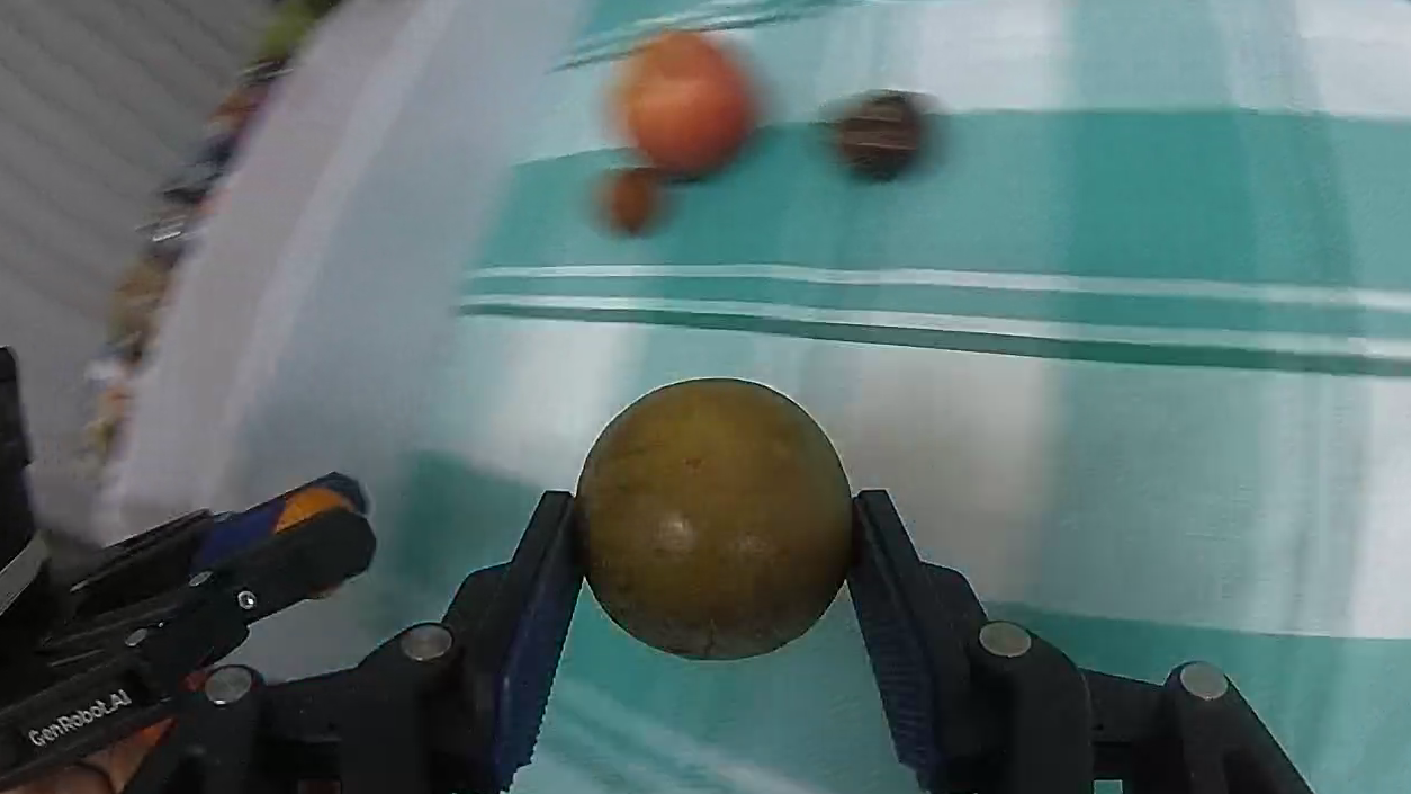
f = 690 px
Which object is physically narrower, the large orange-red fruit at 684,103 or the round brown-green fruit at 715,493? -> the round brown-green fruit
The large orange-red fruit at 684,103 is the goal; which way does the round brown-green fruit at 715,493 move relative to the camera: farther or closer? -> farther
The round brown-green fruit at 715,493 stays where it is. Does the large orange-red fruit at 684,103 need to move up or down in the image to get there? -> down
